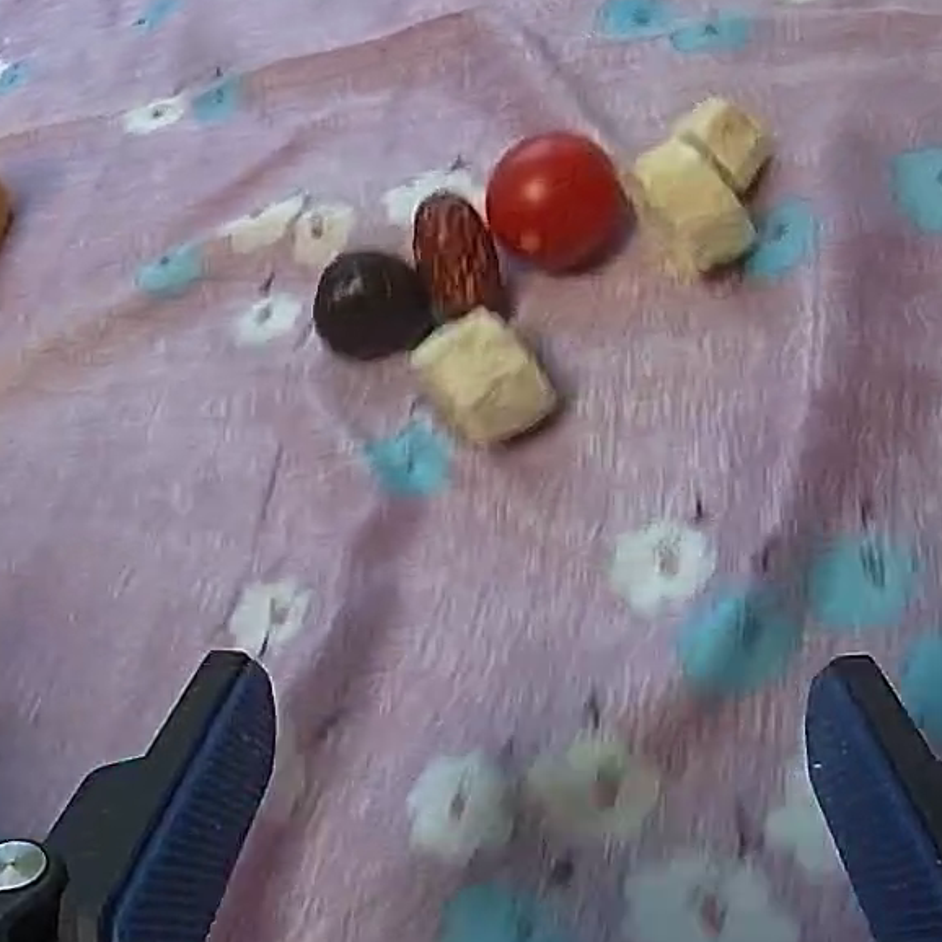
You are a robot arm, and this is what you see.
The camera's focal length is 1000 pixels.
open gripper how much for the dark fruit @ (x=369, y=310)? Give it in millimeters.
approximately 26 mm

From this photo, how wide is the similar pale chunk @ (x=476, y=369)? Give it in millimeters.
approximately 20 mm

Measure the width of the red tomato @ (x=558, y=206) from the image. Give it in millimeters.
approximately 29 mm

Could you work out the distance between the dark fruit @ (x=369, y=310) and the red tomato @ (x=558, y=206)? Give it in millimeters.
approximately 47 mm

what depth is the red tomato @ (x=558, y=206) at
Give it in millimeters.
approximately 206 mm

